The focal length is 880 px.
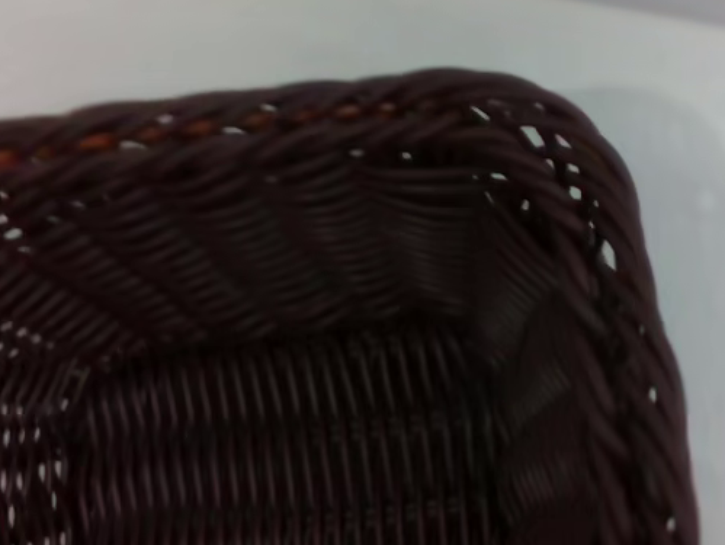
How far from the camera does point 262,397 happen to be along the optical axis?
11.32 inches

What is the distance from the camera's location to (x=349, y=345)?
0.286 metres

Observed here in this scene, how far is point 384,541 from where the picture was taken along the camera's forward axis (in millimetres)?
270

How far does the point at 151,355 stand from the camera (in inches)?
11.67

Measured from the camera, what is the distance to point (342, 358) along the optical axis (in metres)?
0.286

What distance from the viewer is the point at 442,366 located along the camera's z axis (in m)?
0.278

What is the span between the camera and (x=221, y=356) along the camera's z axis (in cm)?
29.3

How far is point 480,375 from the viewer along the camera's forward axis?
27.4 cm
